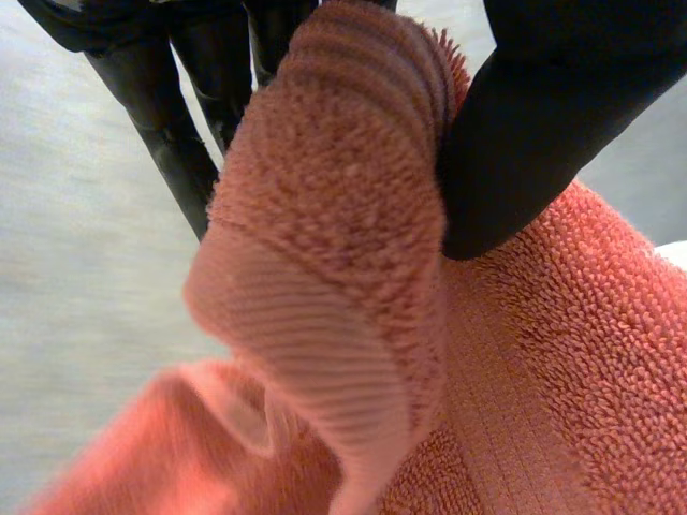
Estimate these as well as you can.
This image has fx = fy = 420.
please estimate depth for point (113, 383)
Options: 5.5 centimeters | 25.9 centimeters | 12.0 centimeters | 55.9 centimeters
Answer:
55.9 centimeters
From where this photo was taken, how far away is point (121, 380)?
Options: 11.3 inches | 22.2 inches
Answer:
22.2 inches
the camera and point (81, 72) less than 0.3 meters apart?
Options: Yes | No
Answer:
No
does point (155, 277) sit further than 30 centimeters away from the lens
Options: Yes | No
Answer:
Yes
